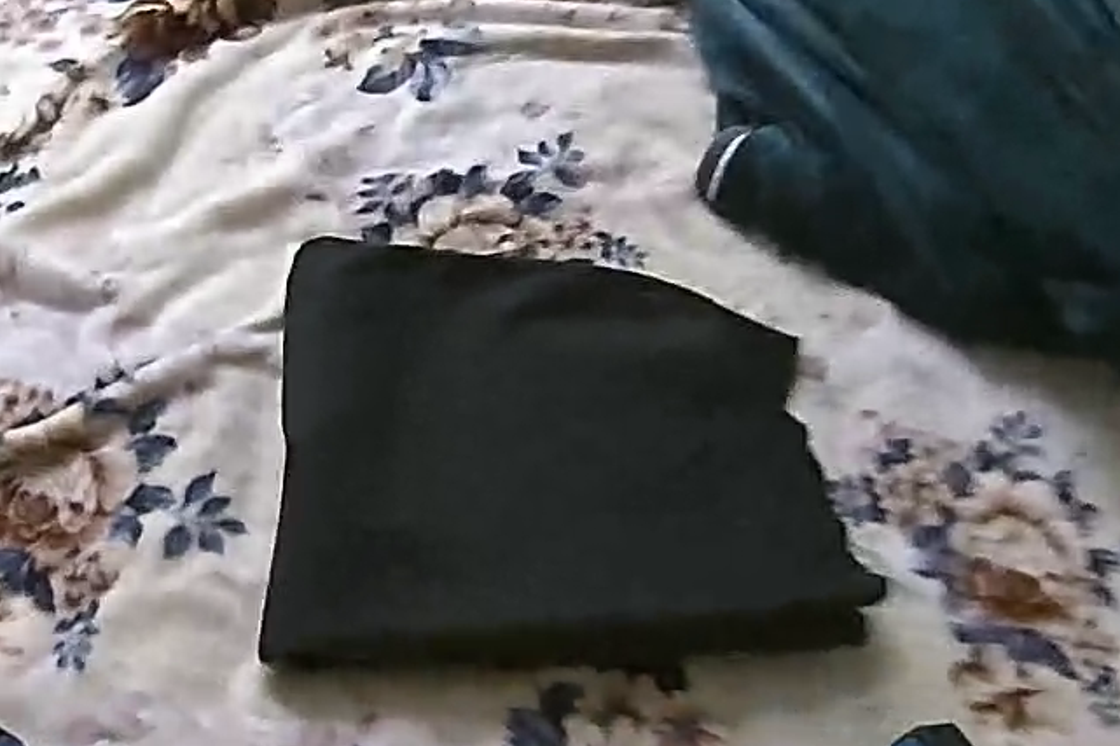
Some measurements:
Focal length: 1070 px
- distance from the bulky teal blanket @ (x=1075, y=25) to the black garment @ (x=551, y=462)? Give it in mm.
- approximately 445 mm
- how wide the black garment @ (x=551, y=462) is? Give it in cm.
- approximately 29.0 cm
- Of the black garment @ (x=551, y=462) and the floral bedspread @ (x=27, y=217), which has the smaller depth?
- the black garment
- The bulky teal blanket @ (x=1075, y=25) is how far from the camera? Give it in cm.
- approximately 56.7 cm
